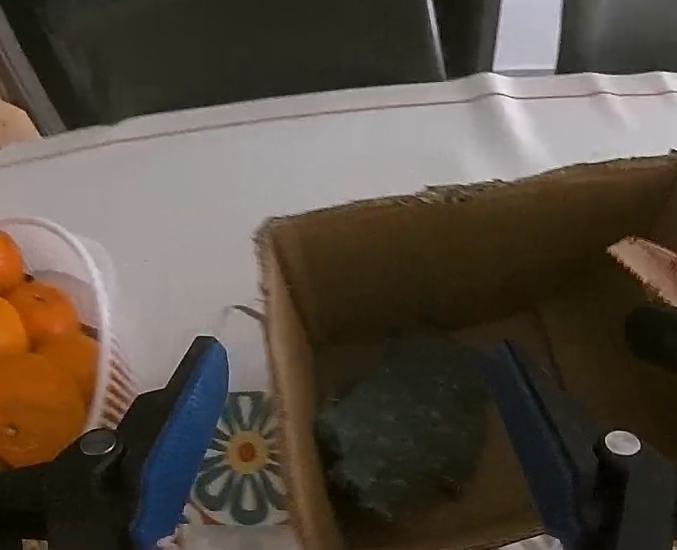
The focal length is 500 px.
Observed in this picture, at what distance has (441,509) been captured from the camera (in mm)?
276

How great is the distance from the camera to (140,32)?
43.8 centimetres

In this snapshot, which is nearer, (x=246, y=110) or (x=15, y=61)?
(x=246, y=110)

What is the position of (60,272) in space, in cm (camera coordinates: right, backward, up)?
(-22.3, -35.7, -0.3)

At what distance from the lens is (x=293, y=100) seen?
1.584ft

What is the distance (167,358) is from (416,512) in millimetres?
209

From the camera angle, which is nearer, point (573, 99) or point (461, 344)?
point (461, 344)

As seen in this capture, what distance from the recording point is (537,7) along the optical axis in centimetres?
122.1

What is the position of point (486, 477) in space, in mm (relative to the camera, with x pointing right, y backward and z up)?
(90, -283, -128)

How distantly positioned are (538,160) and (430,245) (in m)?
0.237

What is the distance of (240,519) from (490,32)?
1.423m

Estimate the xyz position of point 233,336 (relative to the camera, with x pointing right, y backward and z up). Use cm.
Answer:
(-7.7, -36.0, -4.6)

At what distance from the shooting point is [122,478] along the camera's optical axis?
0.083 metres

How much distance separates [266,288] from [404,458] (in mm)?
121

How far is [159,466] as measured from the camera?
0.087 m

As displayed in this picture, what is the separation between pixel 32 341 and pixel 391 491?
251 millimetres

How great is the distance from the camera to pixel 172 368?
351 millimetres

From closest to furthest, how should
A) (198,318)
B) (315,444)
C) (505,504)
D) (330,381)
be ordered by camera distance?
1. (315,444)
2. (505,504)
3. (330,381)
4. (198,318)

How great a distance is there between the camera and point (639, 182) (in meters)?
0.225

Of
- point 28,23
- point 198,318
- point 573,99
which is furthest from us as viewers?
point 28,23

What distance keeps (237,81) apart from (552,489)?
1.585 feet

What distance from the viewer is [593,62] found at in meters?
0.491
